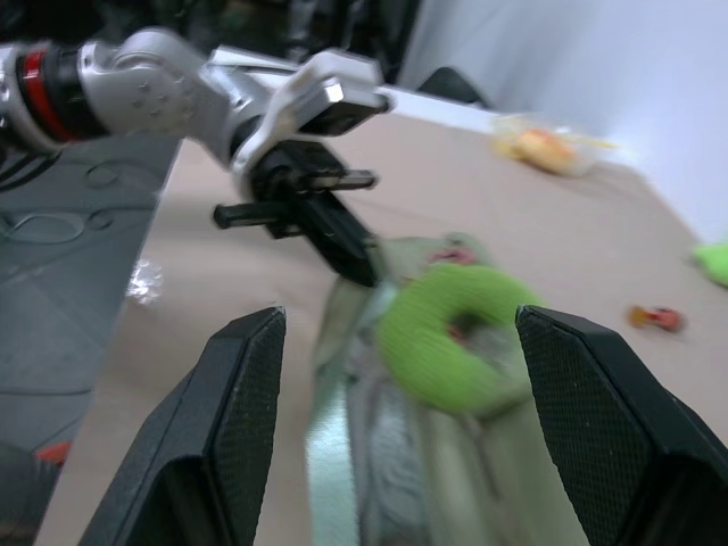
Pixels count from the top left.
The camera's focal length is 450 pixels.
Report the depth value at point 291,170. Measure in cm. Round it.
It's roughly 26 cm from the lens.
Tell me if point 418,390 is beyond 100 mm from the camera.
Yes.
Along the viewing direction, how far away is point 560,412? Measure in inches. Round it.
I'd say 3 in.
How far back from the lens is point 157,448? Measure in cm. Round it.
About 6 cm from the camera.
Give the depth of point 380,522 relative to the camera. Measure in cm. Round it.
Estimated at 23 cm.
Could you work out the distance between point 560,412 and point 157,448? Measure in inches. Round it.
It comes to 3 in.
